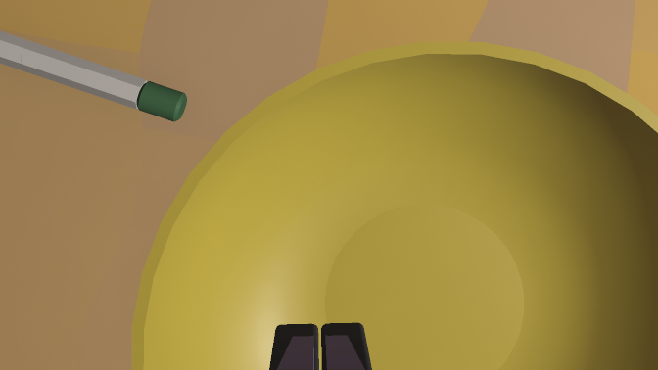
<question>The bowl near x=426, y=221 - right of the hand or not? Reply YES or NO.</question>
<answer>YES</answer>
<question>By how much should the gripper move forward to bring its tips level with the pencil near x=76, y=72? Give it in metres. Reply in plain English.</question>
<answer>For the fingertips to be even with the pencil near x=76, y=72, the arm must advance 0.055 m.</answer>
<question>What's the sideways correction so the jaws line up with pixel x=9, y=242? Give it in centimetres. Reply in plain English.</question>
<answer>The lateral shift required before the jaws line up with pixel x=9, y=242 is 9.9 cm to the left.</answer>
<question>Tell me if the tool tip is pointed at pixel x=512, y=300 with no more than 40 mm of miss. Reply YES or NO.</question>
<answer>NO</answer>
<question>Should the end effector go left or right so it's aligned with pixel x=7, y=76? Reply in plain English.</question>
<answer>Measured against the claw, pixel x=7, y=76 lies left.</answer>
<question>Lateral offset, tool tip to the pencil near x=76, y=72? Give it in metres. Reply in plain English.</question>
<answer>Centering the tool tip on the pencil near x=76, y=72 calls for a sideways translation of 0.073 m to the left.</answer>
